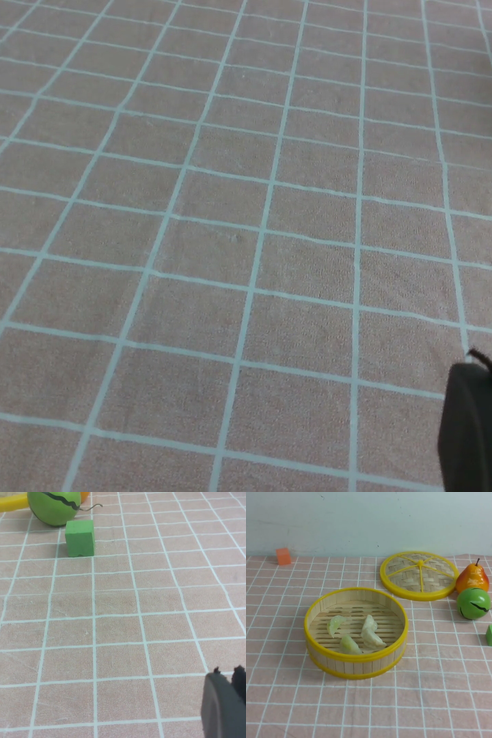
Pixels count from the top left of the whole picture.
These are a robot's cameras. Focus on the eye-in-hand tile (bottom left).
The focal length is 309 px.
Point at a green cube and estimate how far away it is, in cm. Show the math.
Position in the image: (79, 538)
Endpoints: (79, 520), (81, 556)
Span in the image = √((81 - 79)² + (556 - 520)²) = 36 px
True span ≈ 4.5 cm
Depth = focal length × true span / span in the image = 309 × 4.5 / 36 = 38.6 cm
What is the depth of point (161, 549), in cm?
40.8
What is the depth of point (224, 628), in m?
0.299
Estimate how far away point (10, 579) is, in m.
0.375
